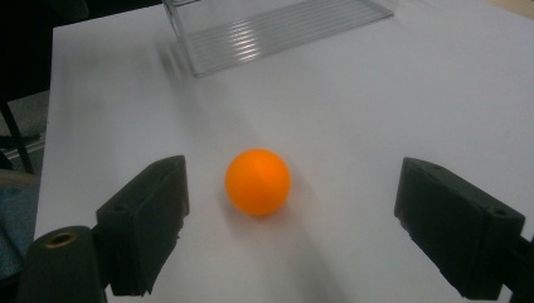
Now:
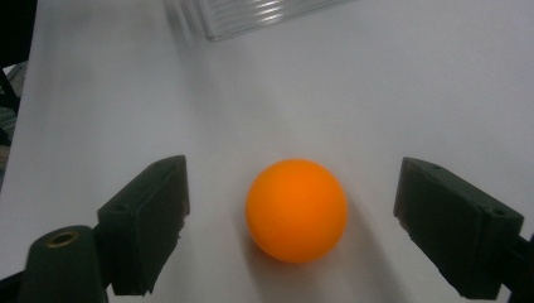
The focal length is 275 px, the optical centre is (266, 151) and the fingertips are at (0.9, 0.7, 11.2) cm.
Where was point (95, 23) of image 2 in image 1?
[102, 66]
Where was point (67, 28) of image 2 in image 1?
[79, 70]
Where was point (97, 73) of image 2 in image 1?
[107, 103]
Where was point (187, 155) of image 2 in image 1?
[185, 156]
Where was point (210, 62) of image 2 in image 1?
[196, 92]
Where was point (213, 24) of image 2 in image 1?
[197, 65]
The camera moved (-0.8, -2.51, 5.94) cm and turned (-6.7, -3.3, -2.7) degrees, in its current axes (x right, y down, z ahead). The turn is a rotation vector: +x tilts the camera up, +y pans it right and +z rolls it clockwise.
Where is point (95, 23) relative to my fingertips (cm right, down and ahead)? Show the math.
Same point in image 1: (102, 66)
Lens distortion: small
Without the rotation = (102, 66) rotated by (6.7, 3.3, 2.7) degrees = (121, 25)
Parallax in x = 121 − 95 = 26 px
Pixels from centre = 121 − 266 = -145 px
Depth = (focal length × move right − pixels from centre × move ahead) ÷ parallax = (275 × (-0.8) − (-145) × 5.94) ÷ 26 = (-220 − (-861.3)) ÷ 26 = 641.3 ÷ 26 = 24.7 cm
Right of the camera ≈ -15.6 cm
Down from the camera ≈ -11.6 cm
Offset = (right, down, depth) − fingertips = (-15.6, -11.6, 24.7) − (0.9, 0.7, 11.2) = (-16.5, -12.3, 13.5) cm
Between the fingers? no
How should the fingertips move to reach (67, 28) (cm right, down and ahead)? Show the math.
Same point in image 1: (79, 70)
Lens distortion: small
Without the rotation = (79, 70) rotated by (6.7, 3.3, 2.7) degrees = (99, 29)
Parallax in x = 99 − 67 = 32 px
Pixels from centre = 99 − 266 = -167 px
Depth = (focal length × move right − pixels from centre × move ahead) ÷ parallax = (275 × (-0.8) − (-167) × 5.94) ÷ 32 = (-220 − (-991.98)) ÷ 32 = 771.98 ÷ 32 = 24.1 cm
Right of the camera ≈ -17.7 cm
Down from the camera ≈ -10.9 cm
Offset = (right, down, depth) − fingertips = (-17.7, -10.9, 24.1) − (0.9, 0.7, 11.2) = (-18.6, -11.6, 12.9) cm
Between the fingers? no
